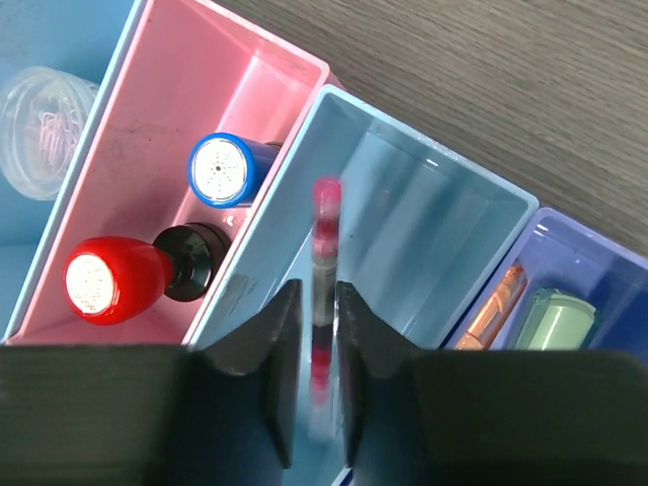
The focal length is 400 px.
- Compared with the pink bin near (152, 61), is the purple-blue bin near (597, 238) closer to the camera?
Options: Yes | No
- Yes
- Is the surface at (297, 282) nearer to the camera than the surface at (224, 346), or the other way round?
Options: the surface at (224, 346) | the surface at (297, 282)
- the surface at (224, 346)
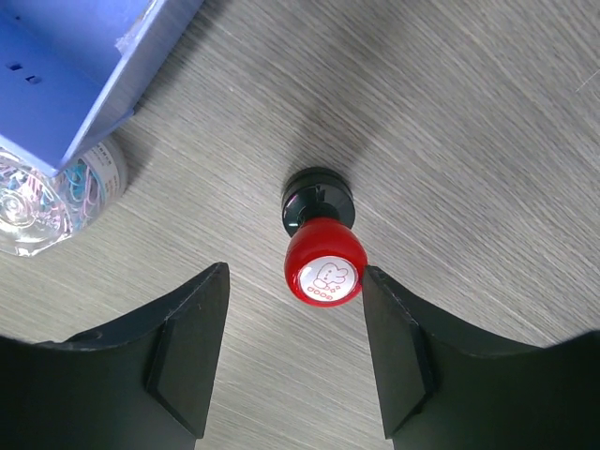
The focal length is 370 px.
- Compared with the upright red-topped stamp near (323, 258), is the surface at (444, 420) closer to the camera?
Options: Yes | No
- Yes
- Is the surface at (283, 247) nearer to the camera than the surface at (47, 81), or the other way round?
Options: the surface at (47, 81) | the surface at (283, 247)
- the surface at (47, 81)
